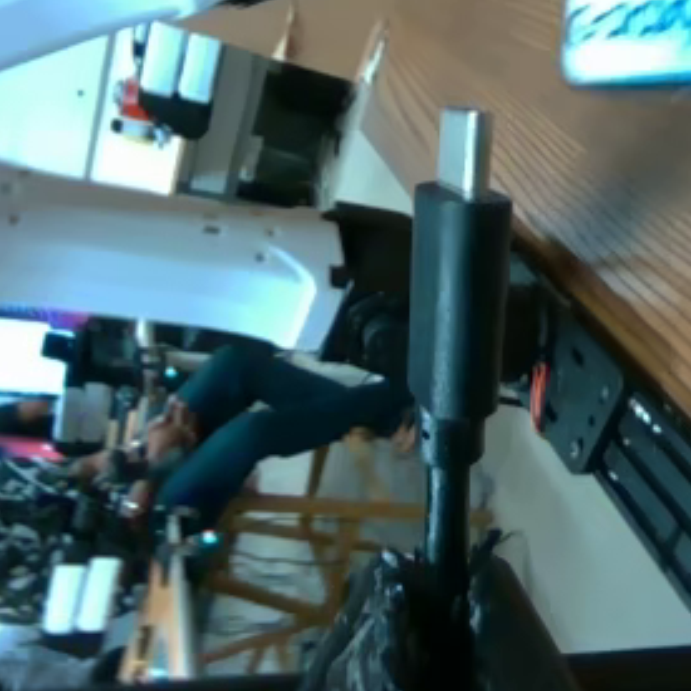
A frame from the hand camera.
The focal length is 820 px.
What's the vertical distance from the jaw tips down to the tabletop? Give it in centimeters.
25.5 centimeters
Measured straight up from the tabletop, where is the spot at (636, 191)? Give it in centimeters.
0.0 centimeters
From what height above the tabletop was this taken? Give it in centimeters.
30.3 centimeters
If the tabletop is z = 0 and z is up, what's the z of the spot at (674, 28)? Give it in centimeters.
1.6 centimeters
